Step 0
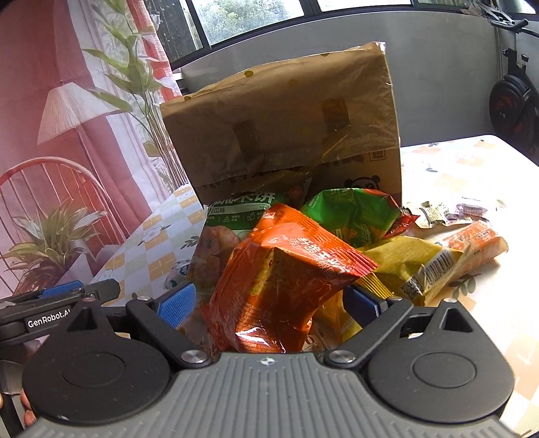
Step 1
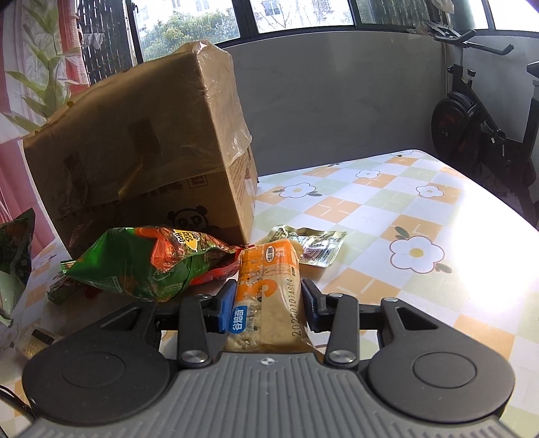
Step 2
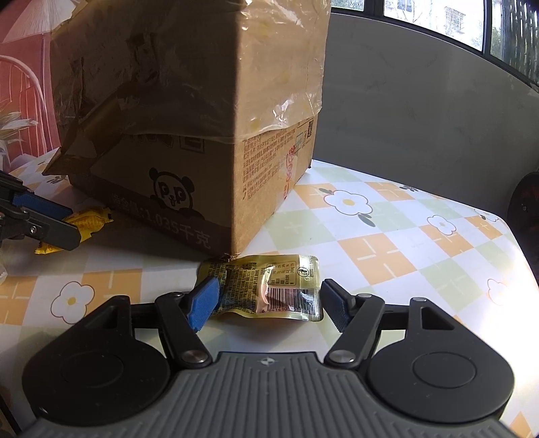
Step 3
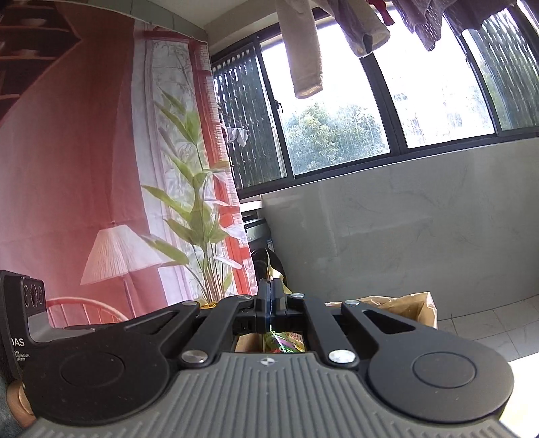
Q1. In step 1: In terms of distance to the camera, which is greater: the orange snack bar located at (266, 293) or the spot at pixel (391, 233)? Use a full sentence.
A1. As for the orange snack bar located at (266, 293) and the spot at pixel (391, 233), the farther away is the spot at pixel (391, 233).

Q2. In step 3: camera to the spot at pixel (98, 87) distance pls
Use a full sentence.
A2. The distance from the camera to the spot at pixel (98, 87) is 51.0 cm.

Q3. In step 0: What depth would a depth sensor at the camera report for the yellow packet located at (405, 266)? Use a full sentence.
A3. In camera coordinates, the yellow packet located at (405, 266) has a depth of 15.5 cm.

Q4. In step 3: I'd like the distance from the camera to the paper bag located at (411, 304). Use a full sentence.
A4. As far as I can tell, the paper bag located at (411, 304) is 29.1 cm from the camera.

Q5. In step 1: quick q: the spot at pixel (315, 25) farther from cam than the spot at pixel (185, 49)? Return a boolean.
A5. True

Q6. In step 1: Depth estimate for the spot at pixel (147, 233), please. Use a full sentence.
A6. The spot at pixel (147, 233) is at a depth of 16.4 cm.

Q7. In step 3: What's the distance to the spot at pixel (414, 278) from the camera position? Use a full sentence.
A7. The spot at pixel (414, 278) lies at roughly 126.3 cm from the camera.

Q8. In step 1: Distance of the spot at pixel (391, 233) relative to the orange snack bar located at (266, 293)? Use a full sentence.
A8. A straight line from the orange snack bar located at (266, 293) to the spot at pixel (391, 233) would be 18.7 cm long.

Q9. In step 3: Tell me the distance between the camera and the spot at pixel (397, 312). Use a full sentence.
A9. The distance from the camera to the spot at pixel (397, 312) is 30.4 cm.

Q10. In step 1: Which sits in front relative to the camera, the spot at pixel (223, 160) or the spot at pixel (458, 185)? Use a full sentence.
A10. Measured from the camera, the closer of the spot at pixel (223, 160) and the spot at pixel (458, 185) is the spot at pixel (223, 160).

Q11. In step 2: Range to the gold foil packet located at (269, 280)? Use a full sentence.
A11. The gold foil packet located at (269, 280) is at a depth of 14.2 cm.

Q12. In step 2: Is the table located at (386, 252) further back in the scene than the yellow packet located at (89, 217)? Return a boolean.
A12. True

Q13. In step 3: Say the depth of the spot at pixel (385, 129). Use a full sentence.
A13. The distance between the lens and the spot at pixel (385, 129) is 135.5 cm.

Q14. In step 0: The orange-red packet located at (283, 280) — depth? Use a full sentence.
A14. The camera's distance to the orange-red packet located at (283, 280) comes out to 12.8 cm.

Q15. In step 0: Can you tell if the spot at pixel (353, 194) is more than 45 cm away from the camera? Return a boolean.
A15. False

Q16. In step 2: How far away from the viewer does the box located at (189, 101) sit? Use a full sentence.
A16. The box located at (189, 101) lies at roughly 12.5 cm from the camera.

